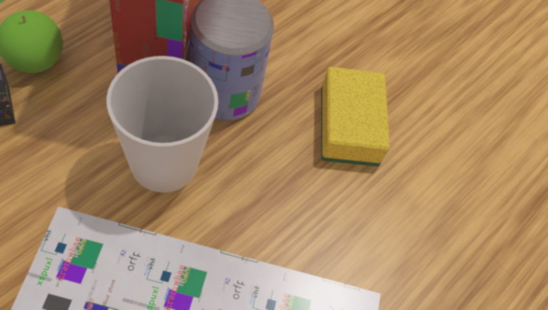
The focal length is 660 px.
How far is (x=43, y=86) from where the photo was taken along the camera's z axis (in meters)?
0.65

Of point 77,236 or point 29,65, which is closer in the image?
point 77,236

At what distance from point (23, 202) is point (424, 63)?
0.44 m

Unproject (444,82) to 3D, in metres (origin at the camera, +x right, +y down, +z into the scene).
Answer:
(0.187, -0.080, 0.719)

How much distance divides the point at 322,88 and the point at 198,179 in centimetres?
16.7

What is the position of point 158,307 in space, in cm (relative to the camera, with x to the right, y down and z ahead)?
(-9.7, 12.8, 55.0)

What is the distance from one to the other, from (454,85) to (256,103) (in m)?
0.23

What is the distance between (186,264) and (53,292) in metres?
0.11

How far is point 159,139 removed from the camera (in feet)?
2.06

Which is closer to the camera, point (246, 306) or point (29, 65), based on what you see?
point (246, 306)

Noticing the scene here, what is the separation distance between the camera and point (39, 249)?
1.844 feet

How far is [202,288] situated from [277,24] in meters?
0.31

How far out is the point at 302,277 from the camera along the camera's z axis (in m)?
0.58

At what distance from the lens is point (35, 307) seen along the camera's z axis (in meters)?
0.54

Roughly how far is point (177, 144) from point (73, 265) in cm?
14.7

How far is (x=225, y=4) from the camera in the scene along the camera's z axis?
1.924 feet

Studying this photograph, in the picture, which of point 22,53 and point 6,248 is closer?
point 6,248

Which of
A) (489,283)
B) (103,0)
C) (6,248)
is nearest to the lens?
(6,248)

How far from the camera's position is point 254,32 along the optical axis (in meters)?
0.57

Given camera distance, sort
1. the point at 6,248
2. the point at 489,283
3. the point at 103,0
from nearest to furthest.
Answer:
the point at 6,248 < the point at 489,283 < the point at 103,0

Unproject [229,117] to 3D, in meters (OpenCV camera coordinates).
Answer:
(-0.044, -0.037, 0.647)

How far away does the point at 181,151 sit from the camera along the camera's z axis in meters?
0.53

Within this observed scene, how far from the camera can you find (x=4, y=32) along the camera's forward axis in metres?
0.61
